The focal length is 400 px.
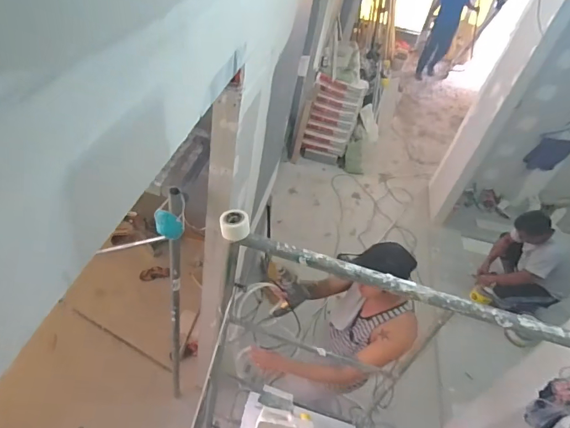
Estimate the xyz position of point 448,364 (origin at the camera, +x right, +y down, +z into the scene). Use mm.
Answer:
(997, 935, 2635)

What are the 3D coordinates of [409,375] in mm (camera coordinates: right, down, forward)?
(696, 921, 2389)

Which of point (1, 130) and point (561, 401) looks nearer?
point (1, 130)

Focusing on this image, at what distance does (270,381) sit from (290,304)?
104.3 centimetres

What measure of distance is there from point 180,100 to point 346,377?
1.314 metres

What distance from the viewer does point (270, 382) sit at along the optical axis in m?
2.429

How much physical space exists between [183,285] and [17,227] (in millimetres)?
2530

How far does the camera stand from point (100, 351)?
236.9 centimetres

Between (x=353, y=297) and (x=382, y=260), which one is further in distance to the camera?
(x=353, y=297)

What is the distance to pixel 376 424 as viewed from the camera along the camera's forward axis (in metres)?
2.333

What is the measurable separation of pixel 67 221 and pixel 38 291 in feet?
0.281

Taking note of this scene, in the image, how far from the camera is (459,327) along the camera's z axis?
2676 millimetres

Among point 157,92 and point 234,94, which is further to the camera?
point 234,94

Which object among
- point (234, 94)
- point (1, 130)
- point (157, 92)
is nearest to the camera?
point (1, 130)

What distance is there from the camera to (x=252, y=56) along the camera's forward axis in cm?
116.2

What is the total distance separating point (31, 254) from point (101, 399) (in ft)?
7.694

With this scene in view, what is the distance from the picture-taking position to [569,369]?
165.1cm

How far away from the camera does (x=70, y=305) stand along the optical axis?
221.3 centimetres

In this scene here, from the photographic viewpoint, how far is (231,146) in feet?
4.197

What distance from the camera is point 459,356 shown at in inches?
104.22

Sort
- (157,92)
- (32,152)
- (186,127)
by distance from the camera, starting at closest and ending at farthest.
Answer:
(32,152) < (157,92) < (186,127)

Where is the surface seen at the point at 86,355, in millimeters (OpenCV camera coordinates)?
(-1214, 861, 2305)

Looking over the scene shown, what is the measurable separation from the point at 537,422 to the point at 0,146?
204.4 centimetres
